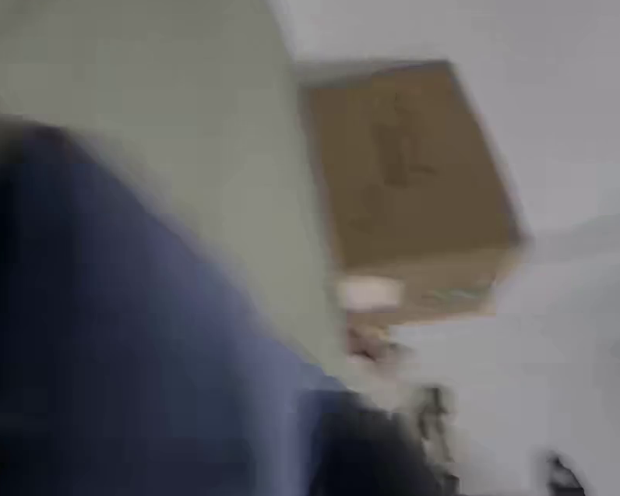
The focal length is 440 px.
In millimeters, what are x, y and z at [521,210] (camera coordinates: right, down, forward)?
(1075, -167, 2111)

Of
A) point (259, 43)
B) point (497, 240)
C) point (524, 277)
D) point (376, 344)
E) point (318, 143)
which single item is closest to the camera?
point (259, 43)

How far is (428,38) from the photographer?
3.914 ft

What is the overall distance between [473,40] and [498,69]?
178 mm

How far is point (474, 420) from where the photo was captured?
10.556 feet

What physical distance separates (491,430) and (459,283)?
259.2 cm

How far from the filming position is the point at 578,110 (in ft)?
5.002

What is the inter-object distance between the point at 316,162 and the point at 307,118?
0.526 ft

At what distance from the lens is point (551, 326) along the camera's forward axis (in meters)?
3.282

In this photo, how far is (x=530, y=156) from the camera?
176.2cm

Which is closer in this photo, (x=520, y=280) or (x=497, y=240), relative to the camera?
(x=497, y=240)

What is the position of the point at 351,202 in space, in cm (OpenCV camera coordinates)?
(10.8, -11.5, 113.5)

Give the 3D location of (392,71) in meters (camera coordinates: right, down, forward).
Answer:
(0.274, -0.531, 1.293)

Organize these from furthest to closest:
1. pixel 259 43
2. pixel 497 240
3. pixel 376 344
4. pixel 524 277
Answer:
1. pixel 524 277
2. pixel 376 344
3. pixel 497 240
4. pixel 259 43

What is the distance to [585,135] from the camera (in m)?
1.661

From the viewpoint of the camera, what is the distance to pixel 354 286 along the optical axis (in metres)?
1.131

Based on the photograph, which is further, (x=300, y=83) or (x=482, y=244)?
(x=300, y=83)

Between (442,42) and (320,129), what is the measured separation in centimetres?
46.1

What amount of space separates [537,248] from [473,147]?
5.282 ft

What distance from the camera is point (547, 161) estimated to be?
5.906ft

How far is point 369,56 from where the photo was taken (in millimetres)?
1231

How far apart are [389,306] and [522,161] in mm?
1006
